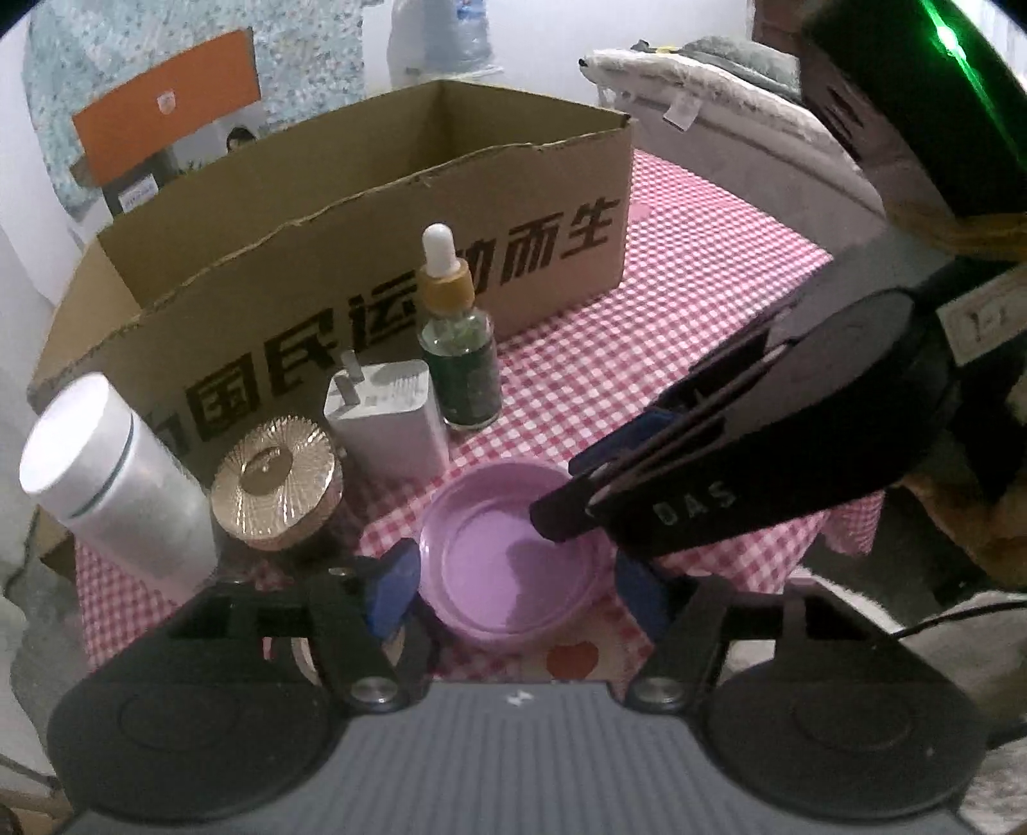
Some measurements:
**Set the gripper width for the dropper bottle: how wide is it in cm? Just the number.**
3.1

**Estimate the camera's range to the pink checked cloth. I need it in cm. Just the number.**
31.3

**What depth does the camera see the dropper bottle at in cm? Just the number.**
19.2

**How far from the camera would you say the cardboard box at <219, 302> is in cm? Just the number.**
15.0

